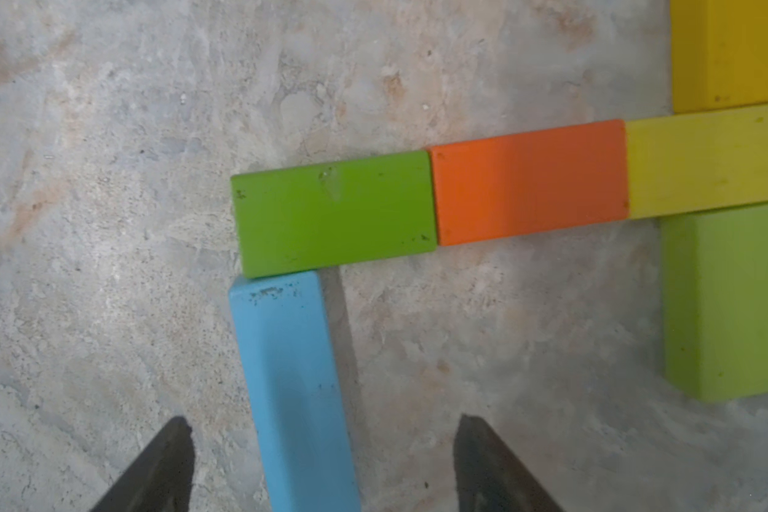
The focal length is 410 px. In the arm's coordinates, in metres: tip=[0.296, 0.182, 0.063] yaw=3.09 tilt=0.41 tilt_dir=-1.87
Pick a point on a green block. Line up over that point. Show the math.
Green block: at (350, 211)
Going straight down, the gripper lands at: (313, 360)
Offset right in the image ≈ 0.011 m
Offset up in the image ≈ 0.045 m
Image right, in the arm's axes = (cos(yaw), sin(yaw)) = (cos(3.09), sin(3.09)) = (-0.999, 0.052)
Image up, in the arm's axes = (-sin(yaw), cos(yaw)) = (-0.052, -0.999)
Move = offset right × image right + offset up × image up = 0.011 × (-0.999, 0.052) + 0.045 × (-0.052, -0.999) = (-0.013, -0.044) m
Target = tip + move = (0.296, 0.182) + (-0.013, -0.044) = (0.283, 0.138) m
Length of the move = √((-0.013)² + (-0.044)²) = 0.046 m
Lined up before the move (within 0.02 m)? 0.046 ≥ 0.02, so no
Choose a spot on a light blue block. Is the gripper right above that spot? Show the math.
Light blue block: at (277, 306)
Going straight down, the gripper lands at: (313, 360)
Offset right in the image ≈ -0.012 m
Offset up in the image ≈ 0.016 m
Image right, in the arm's axes = (cos(yaw), sin(yaw)) = (cos(3.09), sin(3.09)) = (-0.999, 0.052)
Image up, in the arm's axes = (-sin(yaw), cos(yaw)) = (-0.052, -0.999)
Move = offset right × image right + offset up × image up = -0.012 × (-0.999, 0.052) + 0.016 × (-0.052, -0.999) = (0.011, -0.017) m
Target = tip + move = (0.296, 0.182) + (0.011, -0.017) = (0.307, 0.165) m
Length of the move = √(0.011² + (-0.017)²) = 0.02025 m
Lined up (within 0.02 m)? 0.02025 ≥ 0.02, so no
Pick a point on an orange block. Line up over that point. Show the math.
Orange block: at (539, 181)
Going straight down, the gripper lands at: (313, 360)
Offset right in the image ≈ 0.070 m
Offset up in the image ≈ 0.054 m
Image right, in the arm's axes = (cos(yaw), sin(yaw)) = (cos(3.09), sin(3.09)) = (-0.999, 0.052)
Image up, in the arm's axes = (-sin(yaw), cos(yaw)) = (-0.052, -0.999)
Move = offset right × image right + offset up × image up = 0.070 × (-0.999, 0.052) + 0.054 × (-0.052, -0.999) = (-0.073, -0.050) m
Target = tip + move = (0.296, 0.182) + (-0.073, -0.050) = (0.223, 0.132) m
Length of the move = √((-0.073)² + (-0.050)²) = 0.088 m
Lined up before the move (within 0.02 m)? 0.088 ≥ 0.02, so no
